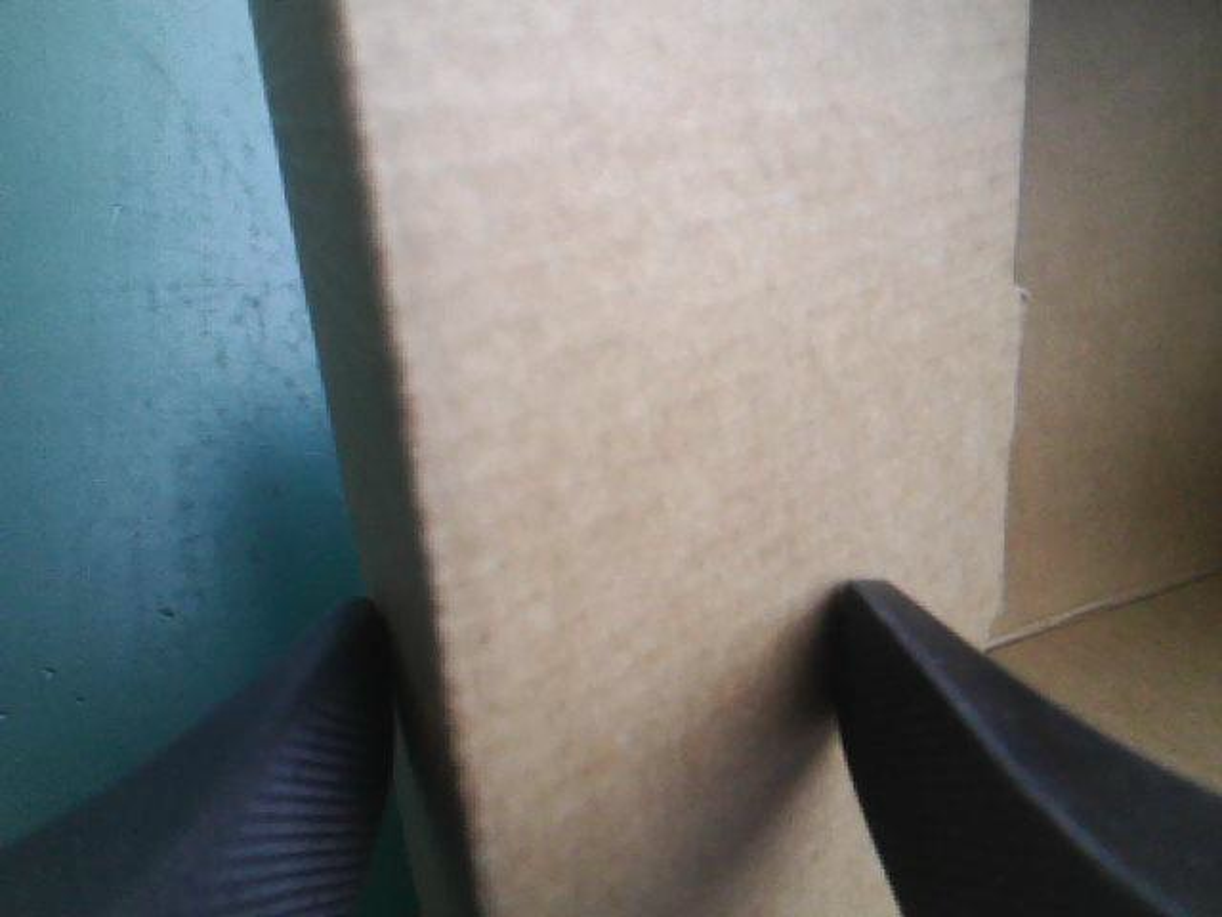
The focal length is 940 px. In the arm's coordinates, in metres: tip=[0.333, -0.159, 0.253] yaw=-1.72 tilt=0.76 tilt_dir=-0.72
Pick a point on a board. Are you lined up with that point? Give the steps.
Board: pixel (669, 383)
Spot straight below the gripper: (616, 659)
Gap right in the image: about -0.009 m (measured in the arm's xy plane; from this camera angle, the point appears right of the landing spot)
Gap up in the image: about 0.027 m
Image right, in the arm's axes = (cos(yaw), sin(yaw)) = (cos(-1.72), sin(-1.72)) = (-0.149, -0.989)
Image up, in the arm's axes = (-sin(yaw), cos(yaw)) = (0.989, -0.149)
Move = gap right * image right + gap up * image up = -0.009 * (-0.149, -0.989) + 0.027 * (0.989, -0.149) = (0.028, 0.005) m
New position = tip + move = (0.333, -0.159) + (0.028, 0.005) = (0.361, -0.154) m
Distance to move = sqrt(0.028^2 + 0.005^2) = 0.028 m
Lined up (within 0.02 m)? 0.028 >= 0.02, so no
